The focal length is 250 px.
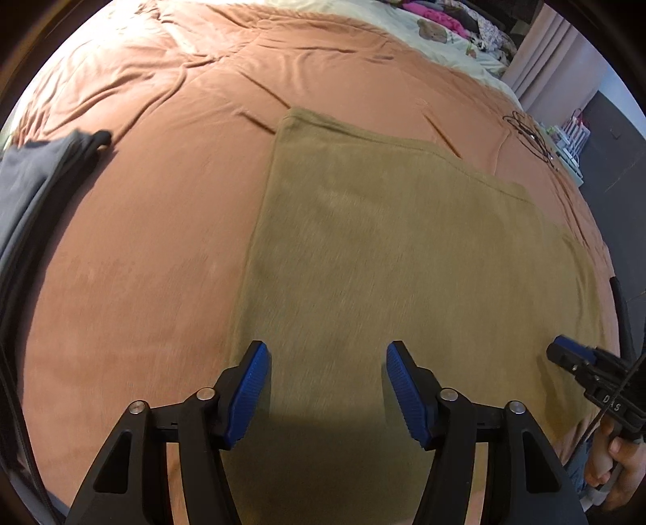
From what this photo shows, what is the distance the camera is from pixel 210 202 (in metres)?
0.176

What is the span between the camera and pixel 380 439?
126mm

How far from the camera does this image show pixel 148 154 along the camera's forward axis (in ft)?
0.616

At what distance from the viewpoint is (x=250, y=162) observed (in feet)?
0.665

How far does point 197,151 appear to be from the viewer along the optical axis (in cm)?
19.9

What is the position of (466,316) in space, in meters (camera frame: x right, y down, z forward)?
(0.112, 0.029, 0.173)

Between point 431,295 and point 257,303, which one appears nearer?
point 257,303

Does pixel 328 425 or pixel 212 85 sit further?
pixel 212 85

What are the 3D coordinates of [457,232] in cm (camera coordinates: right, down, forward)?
(12.6, -4.4, 21.0)

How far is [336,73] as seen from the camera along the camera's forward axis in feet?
1.152

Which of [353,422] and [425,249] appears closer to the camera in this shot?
[353,422]

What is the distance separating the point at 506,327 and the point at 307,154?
0.242m

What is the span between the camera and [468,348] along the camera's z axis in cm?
16.1

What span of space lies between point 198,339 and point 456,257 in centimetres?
20.8

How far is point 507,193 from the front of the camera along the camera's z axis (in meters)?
0.281

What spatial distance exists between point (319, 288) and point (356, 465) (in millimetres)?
113

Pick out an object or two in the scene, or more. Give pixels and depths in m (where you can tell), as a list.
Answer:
- olive-brown garment (384,250): 0.180 m
- dark cord (529,133)
- folded grey garment (32,181)
- rust-orange bedspread (161,201): 0.168 m

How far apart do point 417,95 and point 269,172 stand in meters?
0.403
